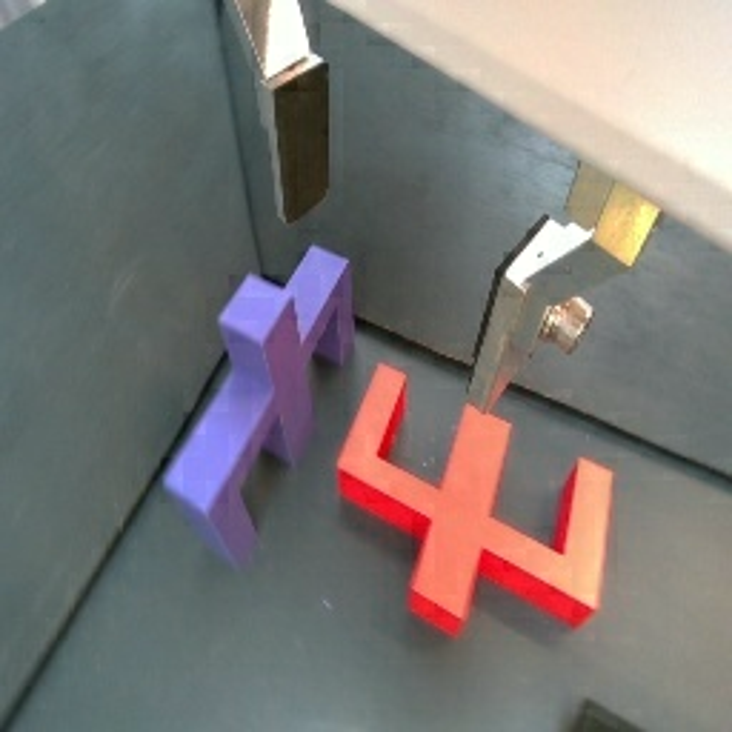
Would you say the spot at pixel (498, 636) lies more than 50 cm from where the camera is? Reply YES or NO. NO.
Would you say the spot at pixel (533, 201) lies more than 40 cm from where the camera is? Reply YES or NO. NO.
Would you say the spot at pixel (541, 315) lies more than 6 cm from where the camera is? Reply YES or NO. YES.
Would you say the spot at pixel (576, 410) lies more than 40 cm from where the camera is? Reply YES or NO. NO.
